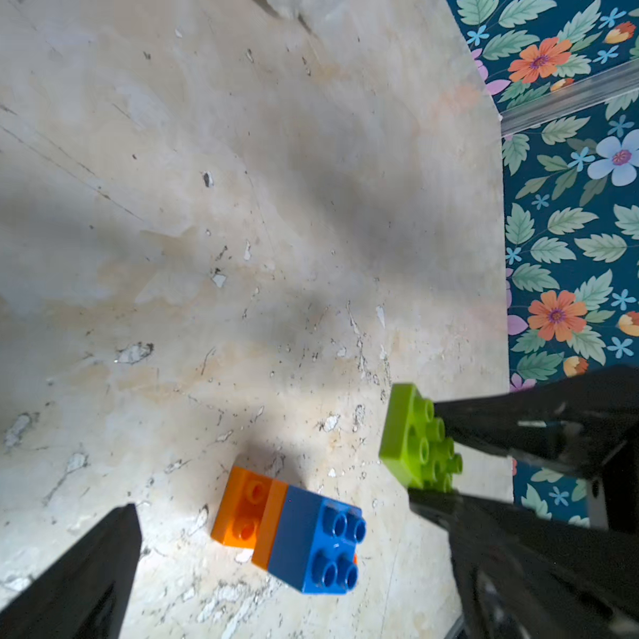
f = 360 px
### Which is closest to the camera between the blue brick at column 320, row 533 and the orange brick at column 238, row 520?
blue brick

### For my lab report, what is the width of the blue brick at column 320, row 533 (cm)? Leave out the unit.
3.6

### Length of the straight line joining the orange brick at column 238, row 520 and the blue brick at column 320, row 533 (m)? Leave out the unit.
0.047

